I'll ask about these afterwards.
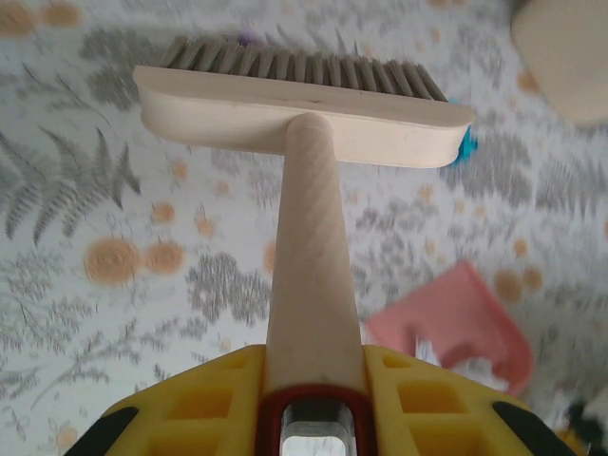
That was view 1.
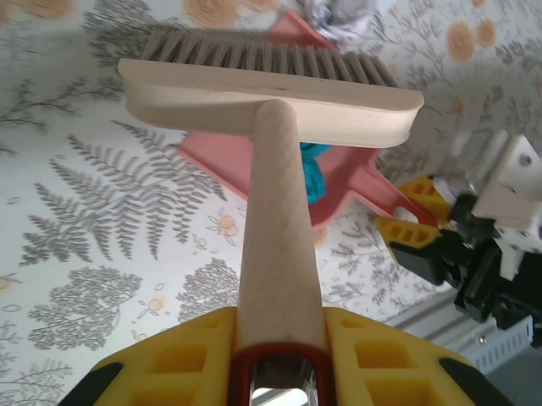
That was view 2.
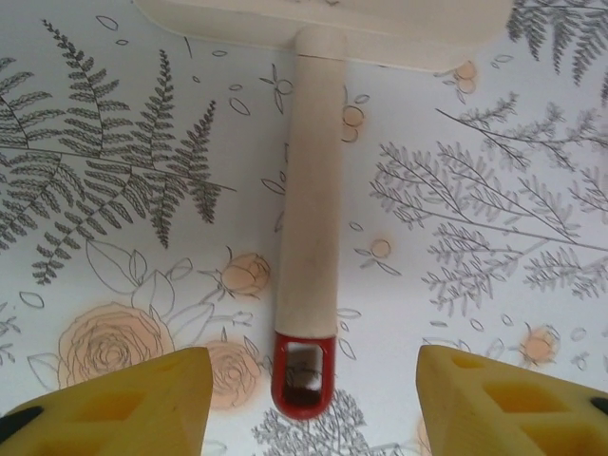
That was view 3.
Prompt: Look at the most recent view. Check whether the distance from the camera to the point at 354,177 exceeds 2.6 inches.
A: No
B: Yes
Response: B

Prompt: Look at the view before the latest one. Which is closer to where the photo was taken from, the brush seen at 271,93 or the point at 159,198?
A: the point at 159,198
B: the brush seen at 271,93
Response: B

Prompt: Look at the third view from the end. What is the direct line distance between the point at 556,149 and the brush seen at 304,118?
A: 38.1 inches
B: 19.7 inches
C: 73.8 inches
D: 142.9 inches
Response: B

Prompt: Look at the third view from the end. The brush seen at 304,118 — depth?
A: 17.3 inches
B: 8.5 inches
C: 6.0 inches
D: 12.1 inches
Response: C

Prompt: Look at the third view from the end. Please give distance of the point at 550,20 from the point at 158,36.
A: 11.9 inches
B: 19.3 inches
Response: B

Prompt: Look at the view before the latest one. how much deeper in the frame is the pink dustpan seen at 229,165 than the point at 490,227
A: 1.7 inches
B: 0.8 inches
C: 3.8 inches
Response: C

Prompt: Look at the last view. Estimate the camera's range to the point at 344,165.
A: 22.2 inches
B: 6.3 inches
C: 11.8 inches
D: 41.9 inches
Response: B

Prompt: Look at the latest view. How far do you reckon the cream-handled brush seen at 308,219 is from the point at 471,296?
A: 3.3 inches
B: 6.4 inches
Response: A

